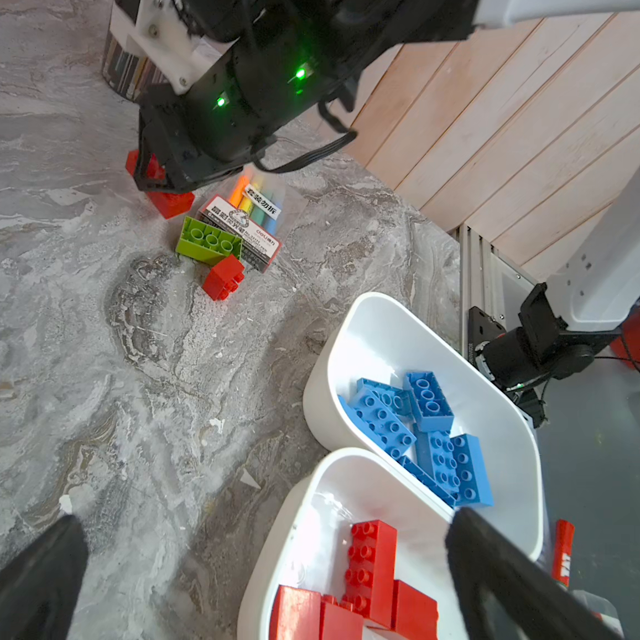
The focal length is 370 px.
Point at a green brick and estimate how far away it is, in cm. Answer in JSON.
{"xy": [207, 244], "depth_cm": 37.6}
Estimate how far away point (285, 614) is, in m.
0.239
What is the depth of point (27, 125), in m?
0.372
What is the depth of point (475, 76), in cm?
58.4
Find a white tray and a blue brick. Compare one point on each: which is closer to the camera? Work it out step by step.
White tray: pixel (381, 345), depth: about 42.7 cm
Blue brick: pixel (428, 406), depth: about 38.6 cm
Comparison: 38.6 < 42.7
Closer to the camera: blue brick
